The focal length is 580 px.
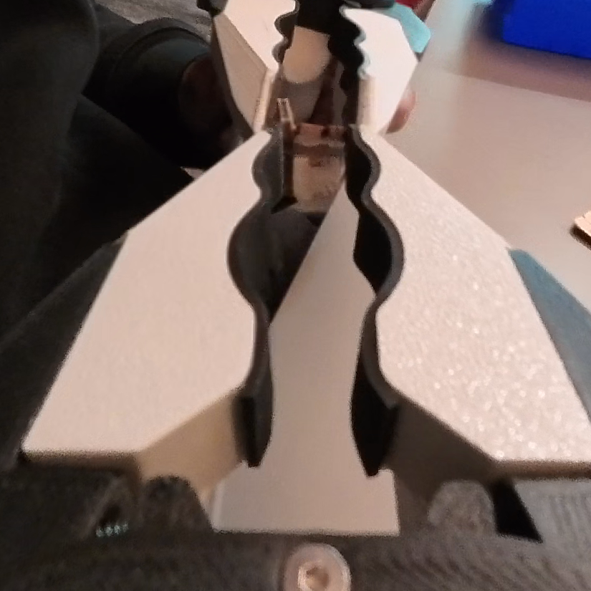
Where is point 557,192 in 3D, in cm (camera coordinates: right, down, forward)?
(15.4, -6.2, 32.7)

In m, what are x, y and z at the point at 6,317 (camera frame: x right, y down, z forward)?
(-0.093, 0.005, 0.196)

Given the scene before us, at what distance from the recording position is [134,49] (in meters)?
0.318

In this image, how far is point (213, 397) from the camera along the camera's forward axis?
7.4cm

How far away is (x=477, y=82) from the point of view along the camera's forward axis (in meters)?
0.408

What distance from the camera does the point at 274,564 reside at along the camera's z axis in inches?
2.23

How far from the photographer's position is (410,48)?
0.658ft

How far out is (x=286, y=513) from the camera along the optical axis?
0.672 feet

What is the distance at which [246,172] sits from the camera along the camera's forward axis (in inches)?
4.35

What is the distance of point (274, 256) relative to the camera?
0.900 feet

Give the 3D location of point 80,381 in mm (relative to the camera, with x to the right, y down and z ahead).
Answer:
(-27, 10, 76)

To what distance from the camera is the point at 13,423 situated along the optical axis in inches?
2.84
